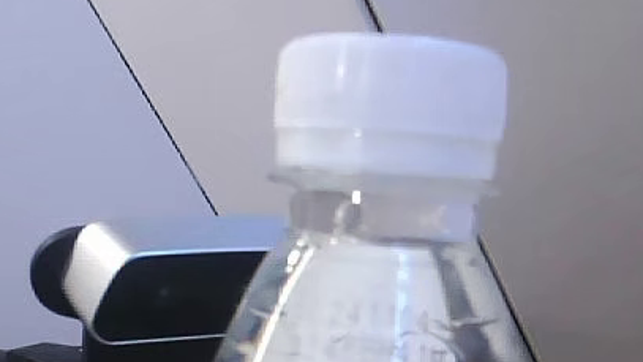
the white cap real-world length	3.0 cm
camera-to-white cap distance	9.8 cm
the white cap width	1.7 cm
